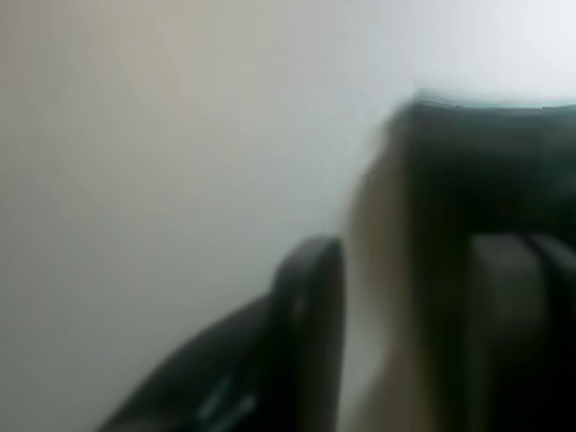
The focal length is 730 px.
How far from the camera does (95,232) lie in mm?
158

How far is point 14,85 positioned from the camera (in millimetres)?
167

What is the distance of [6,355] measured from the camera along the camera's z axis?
0.144m

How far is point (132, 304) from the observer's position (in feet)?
0.504

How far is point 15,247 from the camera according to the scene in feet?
0.501

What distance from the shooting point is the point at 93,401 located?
0.471 feet

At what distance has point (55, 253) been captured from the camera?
15.4cm
